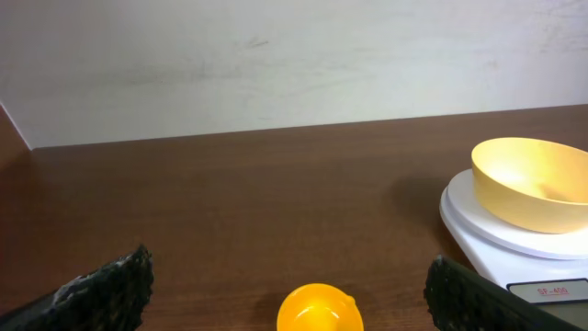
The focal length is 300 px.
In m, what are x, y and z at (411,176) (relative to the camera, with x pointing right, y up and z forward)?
(0.172, -0.015, 0.440)

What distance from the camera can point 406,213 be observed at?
1.209 ft

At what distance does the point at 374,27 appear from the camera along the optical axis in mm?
533

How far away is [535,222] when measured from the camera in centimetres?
26.3

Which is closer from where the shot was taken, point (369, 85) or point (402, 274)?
point (402, 274)

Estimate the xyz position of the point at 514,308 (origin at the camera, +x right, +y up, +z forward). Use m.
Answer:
(0.047, -0.030, 0.063)

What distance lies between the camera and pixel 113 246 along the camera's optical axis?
35.5 cm

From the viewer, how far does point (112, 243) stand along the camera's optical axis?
1.181ft

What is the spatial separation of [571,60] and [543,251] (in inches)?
20.48

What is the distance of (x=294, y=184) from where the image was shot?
44.3 centimetres

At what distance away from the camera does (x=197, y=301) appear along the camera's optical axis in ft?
0.930

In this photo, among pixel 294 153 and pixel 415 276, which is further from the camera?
pixel 294 153

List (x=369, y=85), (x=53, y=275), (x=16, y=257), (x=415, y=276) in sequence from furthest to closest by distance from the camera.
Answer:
(x=369, y=85)
(x=16, y=257)
(x=53, y=275)
(x=415, y=276)

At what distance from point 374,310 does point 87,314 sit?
246 millimetres

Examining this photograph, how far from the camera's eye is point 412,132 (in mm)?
567

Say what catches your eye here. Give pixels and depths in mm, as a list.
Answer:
- yellow scoop [321,309]: 241 mm
- pale-yellow bowl [533,182]: 327 mm

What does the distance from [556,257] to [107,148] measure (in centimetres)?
71.2

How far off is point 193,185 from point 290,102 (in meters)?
0.259
